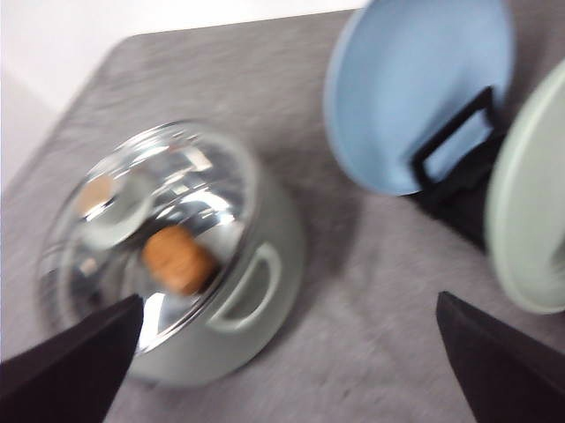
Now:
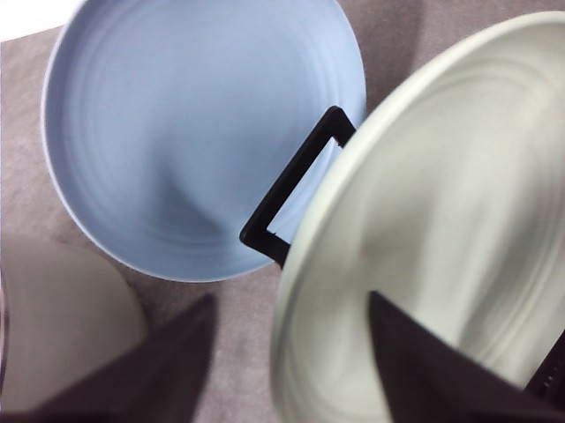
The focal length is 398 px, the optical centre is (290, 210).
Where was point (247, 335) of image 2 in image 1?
[379, 247]
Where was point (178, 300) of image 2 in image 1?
[322, 222]
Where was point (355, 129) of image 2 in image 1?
[489, 110]
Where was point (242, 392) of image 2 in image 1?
[373, 283]
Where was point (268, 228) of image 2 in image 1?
[419, 166]
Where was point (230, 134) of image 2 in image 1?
[405, 98]
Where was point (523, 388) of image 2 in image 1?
out of view
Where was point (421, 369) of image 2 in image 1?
on the gripper
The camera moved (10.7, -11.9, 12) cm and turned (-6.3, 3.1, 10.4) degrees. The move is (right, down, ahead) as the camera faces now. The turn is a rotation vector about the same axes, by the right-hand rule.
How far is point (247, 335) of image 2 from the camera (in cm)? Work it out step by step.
In image 1: (379, 247)
Lens distortion: small
Corrected for the turn = (379, 247) rotated by (6.3, -3.1, -10.4) degrees = (358, 189)
Disparity in y = 189 - 335 = -146 px
Pixels from centre = 189 - 210 = -21 px
Depth = (focal length * move down - pixels from centre * move ahead) / disparity = (398 * (-11.9) - (-21) * 12) / (-146) = (-4736.2 - (-252)) / (-146) = -4484.2 / (-146) = 30.7 cm
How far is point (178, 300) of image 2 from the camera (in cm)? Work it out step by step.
In image 1: (322, 222)
Lens distortion: small
Corrected for the turn = (322, 222) rotated by (6.3, -3.1, -10.4) degrees = (298, 174)
Disparity in y = 174 - 300 = -126 px
Pixels from centre = 174 - 210 = -36 px
Depth = (focal length * move down - pixels from centre * move ahead) / disparity = (398 * (-11.9) - (-36) * 12) / (-126) = (-4736.2 - (-432)) / (-126) = -4304.2 / (-126) = 34.2 cm
